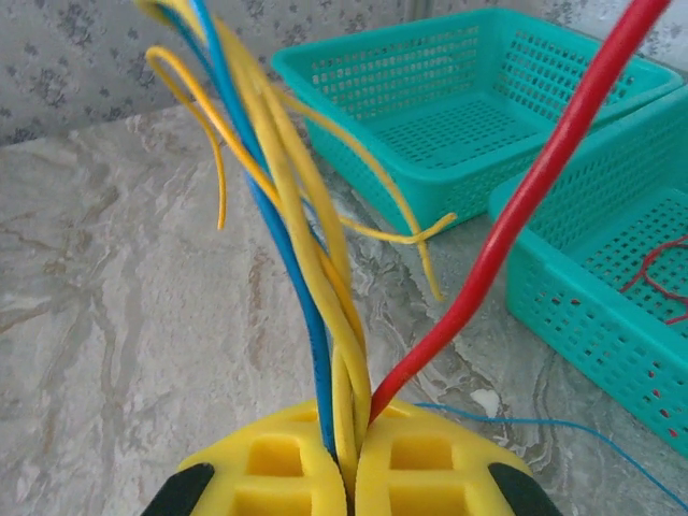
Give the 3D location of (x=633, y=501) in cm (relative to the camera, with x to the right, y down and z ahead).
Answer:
(17.3, 14.6, 25.0)

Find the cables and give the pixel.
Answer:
(505, 247)

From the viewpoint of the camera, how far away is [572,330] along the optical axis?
0.279 m

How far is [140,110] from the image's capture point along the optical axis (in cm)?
60.2

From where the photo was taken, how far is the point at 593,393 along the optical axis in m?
0.296

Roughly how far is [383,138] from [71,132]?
385 mm

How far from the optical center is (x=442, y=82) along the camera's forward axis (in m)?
0.560

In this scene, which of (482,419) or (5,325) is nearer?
(482,419)

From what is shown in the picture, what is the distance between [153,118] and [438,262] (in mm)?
414

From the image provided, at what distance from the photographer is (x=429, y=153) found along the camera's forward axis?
0.494 meters

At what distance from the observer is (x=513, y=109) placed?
564 millimetres

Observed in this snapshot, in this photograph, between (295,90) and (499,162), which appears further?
(295,90)

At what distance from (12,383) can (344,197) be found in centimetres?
31.5

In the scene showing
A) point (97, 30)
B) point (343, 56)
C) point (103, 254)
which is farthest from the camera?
point (97, 30)

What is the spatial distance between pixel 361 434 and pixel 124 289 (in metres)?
0.336

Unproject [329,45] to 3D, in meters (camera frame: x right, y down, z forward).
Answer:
(-0.017, -0.230, 0.452)

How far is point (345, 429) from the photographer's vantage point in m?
0.069

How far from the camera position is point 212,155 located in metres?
0.487
